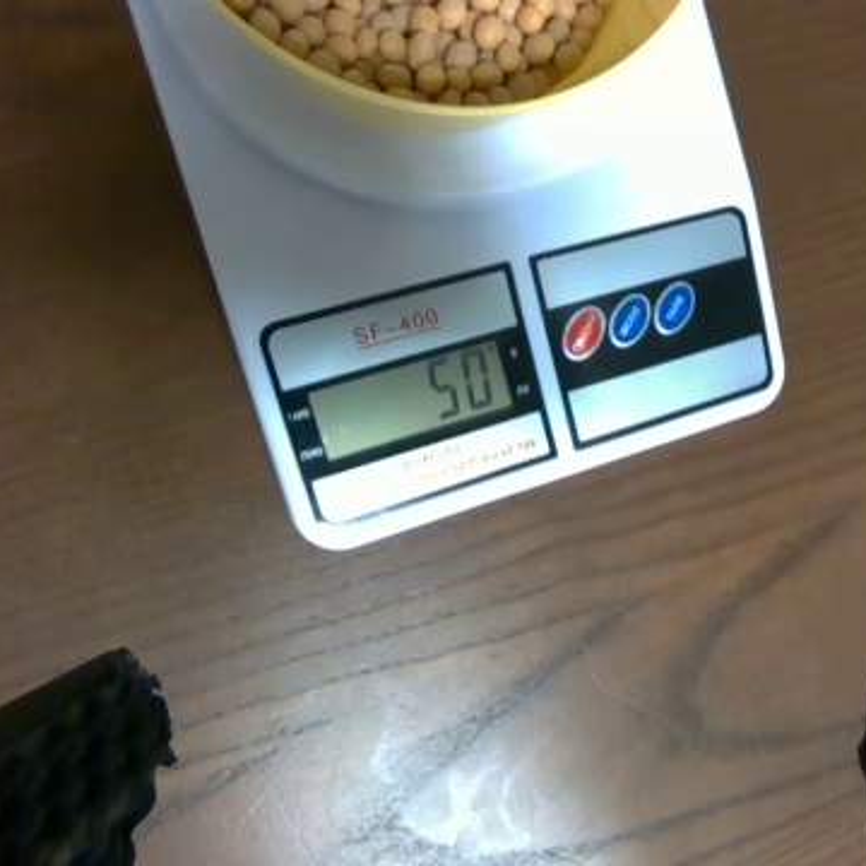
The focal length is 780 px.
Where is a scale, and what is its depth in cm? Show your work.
Location: (467, 229)
Edges: (214, 283), (731, 121)
Apparent size = sqrt((731 - 214)^2 + (283 - 121)^2) = 542 px
Actual size ≈ 15.0 cm
Distance from the camera = focal length * actual size / apparent size = 780 * 15.0 / 542 = 21.6 cm
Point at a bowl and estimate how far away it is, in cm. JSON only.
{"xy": [446, 70], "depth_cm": 17.1}
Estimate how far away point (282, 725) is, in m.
0.22
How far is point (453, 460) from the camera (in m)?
0.21
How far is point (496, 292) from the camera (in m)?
0.21
